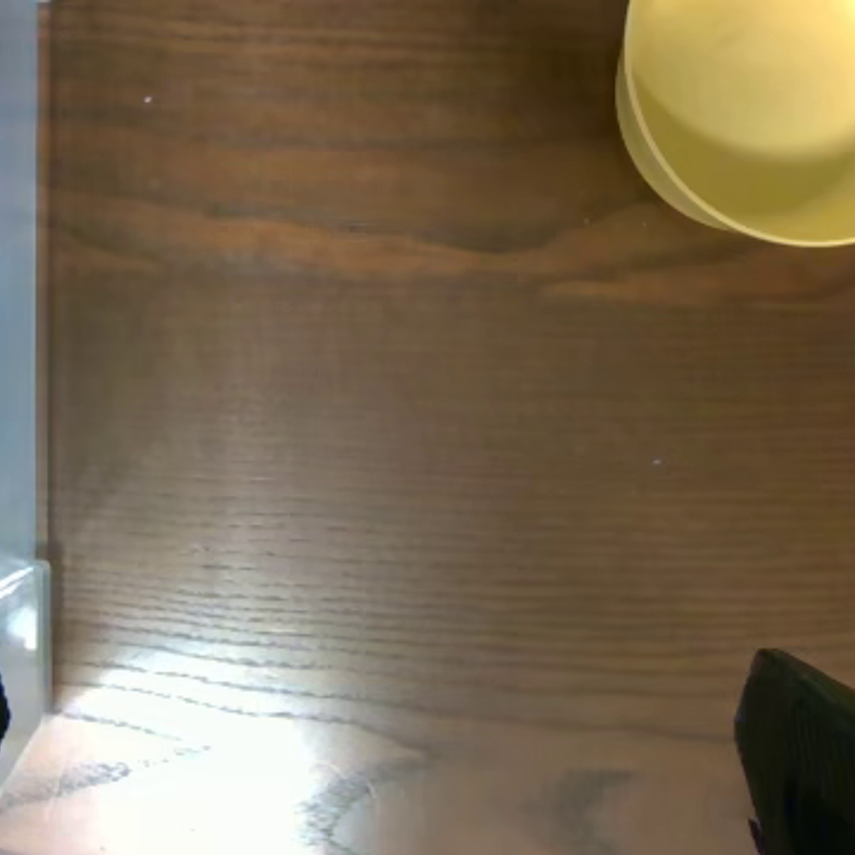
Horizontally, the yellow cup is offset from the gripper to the right.
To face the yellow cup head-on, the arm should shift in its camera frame up.
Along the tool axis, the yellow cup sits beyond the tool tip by 22.1 centimeters.
